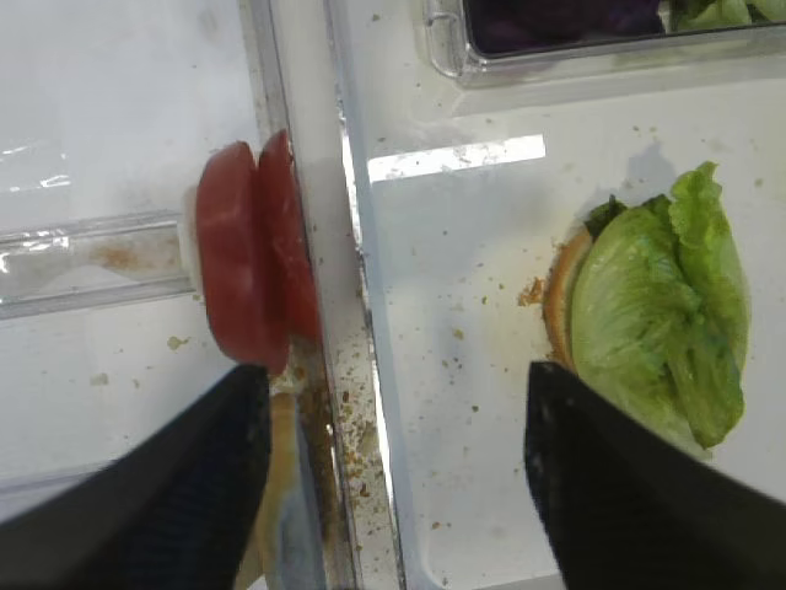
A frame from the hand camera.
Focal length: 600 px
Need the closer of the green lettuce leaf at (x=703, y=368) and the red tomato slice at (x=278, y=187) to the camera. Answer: the red tomato slice
